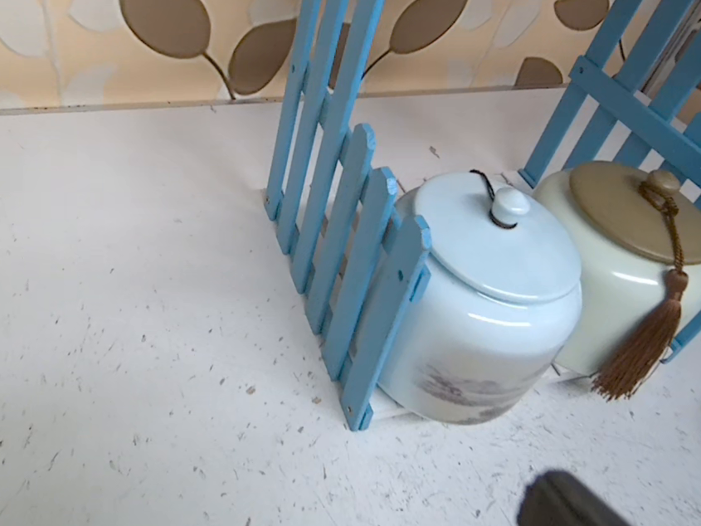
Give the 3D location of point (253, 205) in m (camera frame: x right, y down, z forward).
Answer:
(-0.091, -0.050, 0.496)

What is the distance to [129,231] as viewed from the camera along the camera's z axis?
0.433m

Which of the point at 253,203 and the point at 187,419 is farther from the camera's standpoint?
the point at 253,203

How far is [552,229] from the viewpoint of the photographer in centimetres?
35.6

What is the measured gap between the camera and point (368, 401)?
0.365 m

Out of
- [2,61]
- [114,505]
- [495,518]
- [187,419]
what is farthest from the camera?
[2,61]

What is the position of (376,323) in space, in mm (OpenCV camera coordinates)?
(11, 30, 327)

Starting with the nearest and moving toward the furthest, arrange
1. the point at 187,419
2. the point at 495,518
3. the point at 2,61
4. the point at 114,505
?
the point at 114,505
the point at 187,419
the point at 495,518
the point at 2,61

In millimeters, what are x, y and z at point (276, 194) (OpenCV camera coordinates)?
(-66, -57, 475)

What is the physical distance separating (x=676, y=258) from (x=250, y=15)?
1.416 ft

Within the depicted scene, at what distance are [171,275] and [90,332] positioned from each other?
0.243ft

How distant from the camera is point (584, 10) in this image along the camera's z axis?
80.4cm

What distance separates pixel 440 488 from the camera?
1.248ft

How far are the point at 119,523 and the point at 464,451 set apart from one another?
22.1 cm

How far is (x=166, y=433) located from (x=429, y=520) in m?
0.165

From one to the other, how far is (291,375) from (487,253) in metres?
0.157

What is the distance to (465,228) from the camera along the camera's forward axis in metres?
0.330

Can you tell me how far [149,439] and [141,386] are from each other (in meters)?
0.034

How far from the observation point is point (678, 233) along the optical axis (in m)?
0.408

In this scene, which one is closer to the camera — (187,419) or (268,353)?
(187,419)

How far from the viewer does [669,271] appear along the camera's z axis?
0.397m

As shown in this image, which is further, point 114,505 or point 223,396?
point 223,396

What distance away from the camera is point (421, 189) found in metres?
0.348
